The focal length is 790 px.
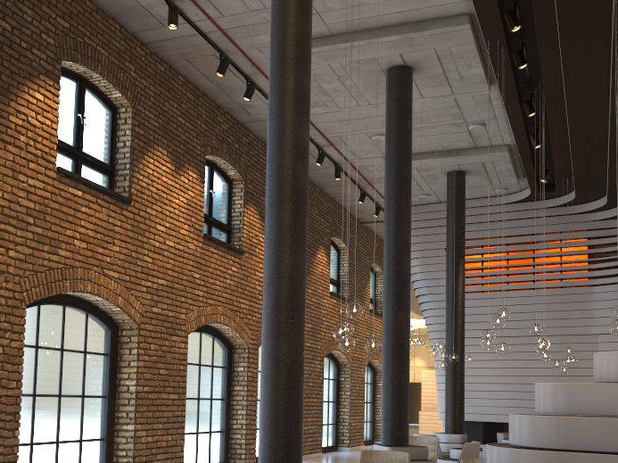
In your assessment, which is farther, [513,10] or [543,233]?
[543,233]

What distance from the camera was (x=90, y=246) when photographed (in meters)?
9.52

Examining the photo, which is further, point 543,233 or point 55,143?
point 543,233

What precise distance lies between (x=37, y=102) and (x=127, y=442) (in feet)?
14.8

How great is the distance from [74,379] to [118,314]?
108cm

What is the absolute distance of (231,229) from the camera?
14.1 meters

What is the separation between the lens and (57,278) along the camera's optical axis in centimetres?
884

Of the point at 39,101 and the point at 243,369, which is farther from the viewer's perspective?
the point at 243,369

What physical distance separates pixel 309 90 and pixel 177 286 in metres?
5.25

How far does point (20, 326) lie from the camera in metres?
8.17

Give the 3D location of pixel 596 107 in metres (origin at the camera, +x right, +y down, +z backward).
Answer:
(4.26, -1.81, -12.44)

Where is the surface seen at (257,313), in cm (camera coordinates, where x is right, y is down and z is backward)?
(-96, 152, -1448)

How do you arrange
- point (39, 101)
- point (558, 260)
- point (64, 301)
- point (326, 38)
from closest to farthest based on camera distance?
1. point (39, 101)
2. point (64, 301)
3. point (326, 38)
4. point (558, 260)

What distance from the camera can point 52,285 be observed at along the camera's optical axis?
874 cm

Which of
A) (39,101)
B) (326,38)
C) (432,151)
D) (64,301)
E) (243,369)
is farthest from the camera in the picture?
(432,151)

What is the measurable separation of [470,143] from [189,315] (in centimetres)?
654

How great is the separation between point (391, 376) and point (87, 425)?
409 cm

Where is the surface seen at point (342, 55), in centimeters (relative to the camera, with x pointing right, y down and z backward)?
(45, -238, -1123)

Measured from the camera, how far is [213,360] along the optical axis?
13.4 m

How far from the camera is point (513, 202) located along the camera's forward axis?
18.8 m

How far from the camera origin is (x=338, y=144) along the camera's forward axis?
15.3m

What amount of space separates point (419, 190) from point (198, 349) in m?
7.23

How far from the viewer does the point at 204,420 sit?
13.0 metres
